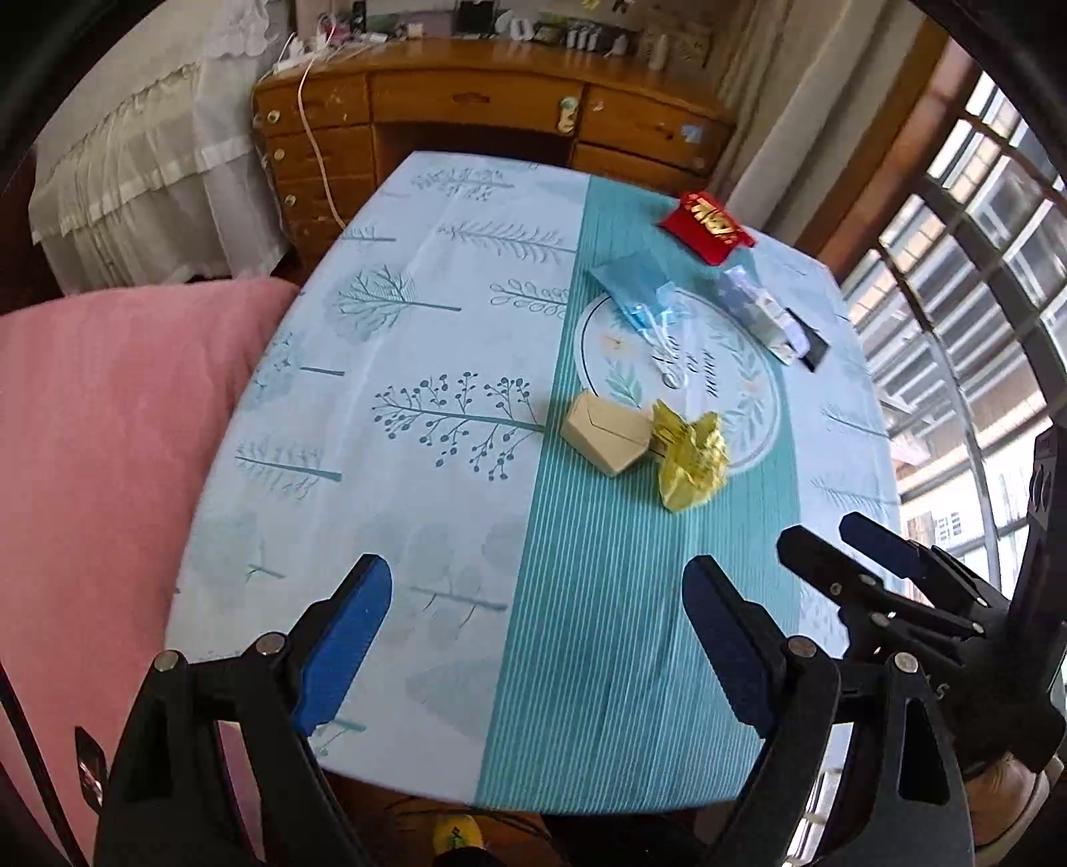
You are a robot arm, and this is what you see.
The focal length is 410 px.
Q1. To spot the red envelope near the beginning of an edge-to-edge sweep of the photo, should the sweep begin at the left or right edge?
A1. right

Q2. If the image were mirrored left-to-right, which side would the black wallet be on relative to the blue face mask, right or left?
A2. left

